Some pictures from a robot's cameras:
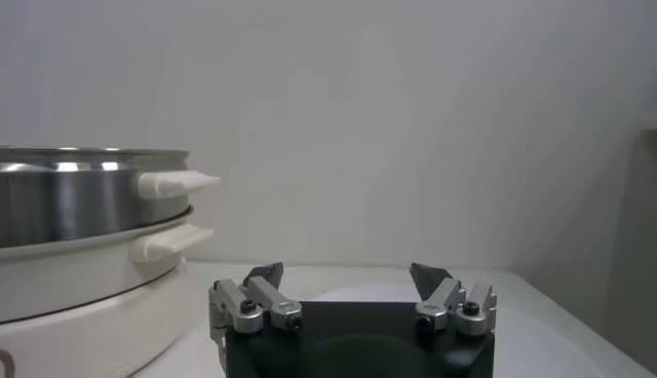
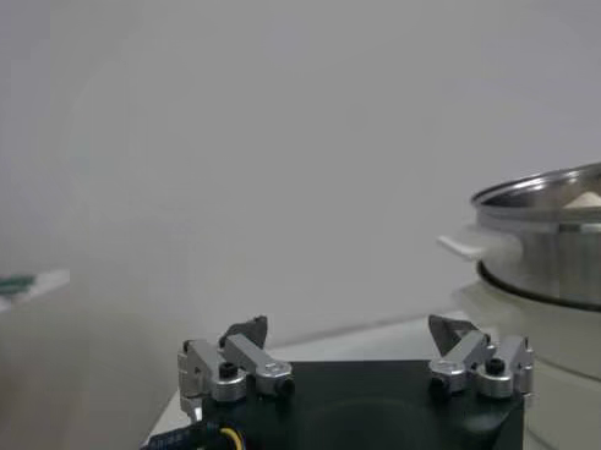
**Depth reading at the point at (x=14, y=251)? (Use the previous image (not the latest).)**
About 24.1cm from the camera.

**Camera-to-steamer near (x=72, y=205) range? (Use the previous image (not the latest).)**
Around 26.3cm.

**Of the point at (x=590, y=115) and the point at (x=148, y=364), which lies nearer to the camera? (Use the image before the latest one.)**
That's the point at (x=148, y=364).

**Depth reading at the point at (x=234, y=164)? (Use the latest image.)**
Roughly 66.0cm.

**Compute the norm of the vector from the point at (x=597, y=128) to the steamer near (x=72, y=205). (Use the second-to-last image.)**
77.0cm or so.

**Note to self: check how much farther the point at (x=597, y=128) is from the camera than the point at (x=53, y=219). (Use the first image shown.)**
by 34.2cm

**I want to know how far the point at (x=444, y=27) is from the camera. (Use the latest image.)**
Estimated at 61.2cm.

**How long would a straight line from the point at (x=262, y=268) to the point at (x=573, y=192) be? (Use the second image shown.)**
Just about 45.9cm.

